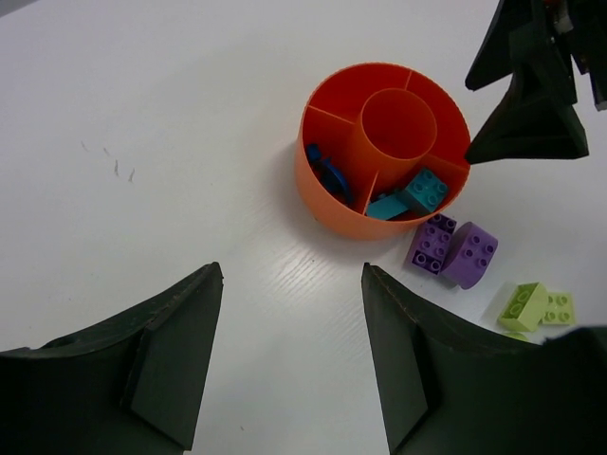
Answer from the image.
The yellow-green brick at pixel [524, 312] — real length?
1) 33 mm
2) 86 mm
3) 53 mm
-> 3) 53 mm
